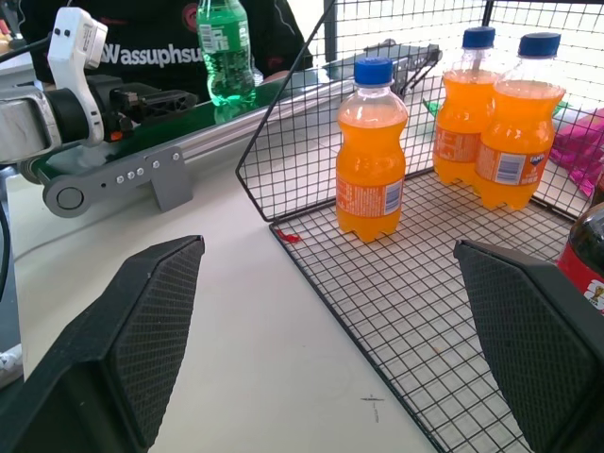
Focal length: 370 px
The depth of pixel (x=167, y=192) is 42.6 cm.
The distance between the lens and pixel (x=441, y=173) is 42.9 cm.
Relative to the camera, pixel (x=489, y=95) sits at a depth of 36.2 cm.
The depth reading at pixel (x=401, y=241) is 35.6 cm.
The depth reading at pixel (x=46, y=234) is 41.7 cm.
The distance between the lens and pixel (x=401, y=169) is 32.2 cm.
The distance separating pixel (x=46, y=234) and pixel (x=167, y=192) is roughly 14.4 cm.
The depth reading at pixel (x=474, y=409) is 22.4 cm.
